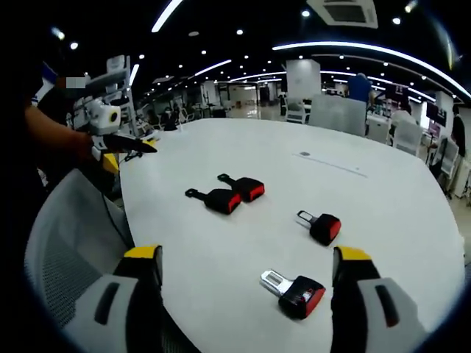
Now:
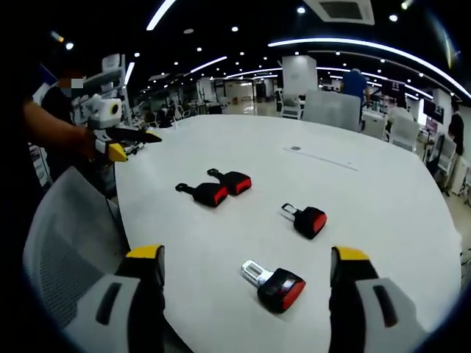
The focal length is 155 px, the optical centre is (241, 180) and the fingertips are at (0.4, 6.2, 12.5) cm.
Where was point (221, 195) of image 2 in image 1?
[234, 202]
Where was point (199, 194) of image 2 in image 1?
[211, 200]
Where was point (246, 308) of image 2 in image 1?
[265, 315]
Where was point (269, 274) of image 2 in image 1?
[290, 283]
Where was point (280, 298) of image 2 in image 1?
[302, 305]
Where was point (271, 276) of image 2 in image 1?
[292, 285]
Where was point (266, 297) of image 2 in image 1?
[287, 305]
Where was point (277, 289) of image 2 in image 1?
[300, 297]
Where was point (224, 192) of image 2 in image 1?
[237, 199]
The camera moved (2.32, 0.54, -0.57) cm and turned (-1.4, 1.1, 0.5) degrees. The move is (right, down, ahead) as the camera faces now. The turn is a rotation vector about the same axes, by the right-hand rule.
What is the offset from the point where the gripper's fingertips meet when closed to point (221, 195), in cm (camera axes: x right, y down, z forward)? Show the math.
Same point in image 1: (234, 202)
Lens distortion: too large to triangulate
Depth by eye ≈ 32.8 cm
Right of the camera = (x − centre x) × depth ÷ focal length = (221 − 241) × 32.8 ÷ 155 = -4.2 cm
Down from the camera = (y − centre y) × depth ÷ focal length = (195 − 180) × 32.8 ÷ 155 = 3.2 cm
From the fingertips = (right, down, depth) − fingertips = (-4.2, 3.2, 32.8) − (0.4, 6.2, 12.5) = (-4.6, -3.0, 20.3) cm
Between the fingers? no
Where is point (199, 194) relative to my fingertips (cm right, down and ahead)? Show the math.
Same point in image 1: (211, 200)
Lens distortion: small
Without the rotation = (211, 200) rotated by (1.4, -1.1, -0.5) degrees = (208, 197)
Parallax in x = 208 − 199 = 9 px, too small to triangulate
Depth by eye ≈ 33.1 cm
Right of the camera ≈ -9.3 cm
Down from the camera ≈ 3.2 cm
From the fingertips = (right, down, depth) − fingertips = (-9.3, 3.2, 33.1) − (0.4, 6.2, 12.5) = (-9.7, -3.0, 20.6) cm
Between the fingers? no
